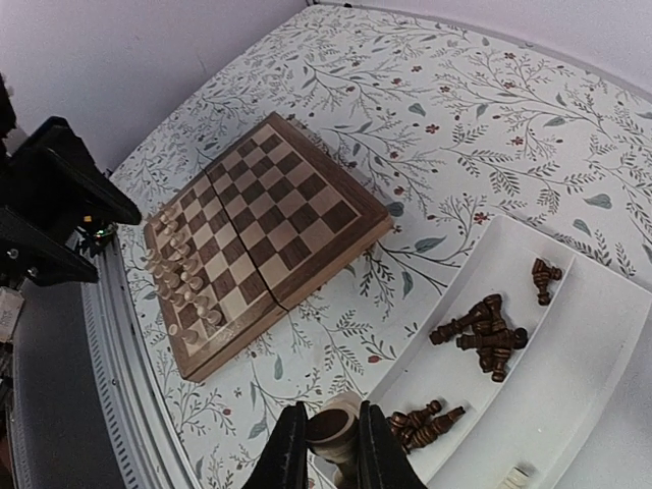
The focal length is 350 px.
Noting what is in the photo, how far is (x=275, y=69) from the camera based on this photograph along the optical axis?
64.5 centimetres

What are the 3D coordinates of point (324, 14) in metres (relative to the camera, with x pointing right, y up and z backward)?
(-0.007, 0.544, -0.711)

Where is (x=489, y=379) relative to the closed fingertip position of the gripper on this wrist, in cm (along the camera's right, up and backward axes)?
(13.1, -5.9, -15.4)

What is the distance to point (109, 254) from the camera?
57.2 centimetres

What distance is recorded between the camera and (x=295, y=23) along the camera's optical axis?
743 millimetres

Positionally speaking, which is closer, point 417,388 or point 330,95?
point 417,388

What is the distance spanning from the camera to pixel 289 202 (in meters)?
0.399

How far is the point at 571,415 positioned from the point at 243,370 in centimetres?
31.4

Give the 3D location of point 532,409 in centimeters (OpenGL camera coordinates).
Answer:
(16.2, -13.2, -22.1)

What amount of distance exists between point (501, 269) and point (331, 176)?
21.1 centimetres

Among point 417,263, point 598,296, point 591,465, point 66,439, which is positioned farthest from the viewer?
point 66,439

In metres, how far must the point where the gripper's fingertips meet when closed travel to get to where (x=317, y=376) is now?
0.231

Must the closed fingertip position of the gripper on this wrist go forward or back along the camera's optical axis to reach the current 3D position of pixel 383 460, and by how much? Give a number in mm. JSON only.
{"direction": "back", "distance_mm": 30}

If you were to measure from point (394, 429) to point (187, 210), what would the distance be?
1.301 ft

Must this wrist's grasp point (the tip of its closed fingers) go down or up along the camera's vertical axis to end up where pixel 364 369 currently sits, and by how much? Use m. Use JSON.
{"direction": "down", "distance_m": 0.062}

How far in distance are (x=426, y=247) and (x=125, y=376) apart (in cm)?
43.0

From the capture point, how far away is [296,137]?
0.458 metres

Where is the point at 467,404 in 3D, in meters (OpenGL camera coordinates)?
(0.113, -0.131, -0.245)

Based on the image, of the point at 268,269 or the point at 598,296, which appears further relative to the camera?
the point at 268,269

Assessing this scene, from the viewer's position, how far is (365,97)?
1.582 ft

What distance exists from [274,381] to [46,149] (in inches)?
11.13

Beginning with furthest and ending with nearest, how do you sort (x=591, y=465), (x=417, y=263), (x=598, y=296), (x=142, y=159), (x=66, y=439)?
1. (x=142, y=159)
2. (x=66, y=439)
3. (x=417, y=263)
4. (x=598, y=296)
5. (x=591, y=465)

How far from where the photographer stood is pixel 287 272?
35.0 cm

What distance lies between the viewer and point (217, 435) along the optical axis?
318mm

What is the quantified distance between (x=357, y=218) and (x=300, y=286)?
0.089 m

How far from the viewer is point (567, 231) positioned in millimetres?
275

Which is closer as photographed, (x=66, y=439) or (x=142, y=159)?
(x=66, y=439)
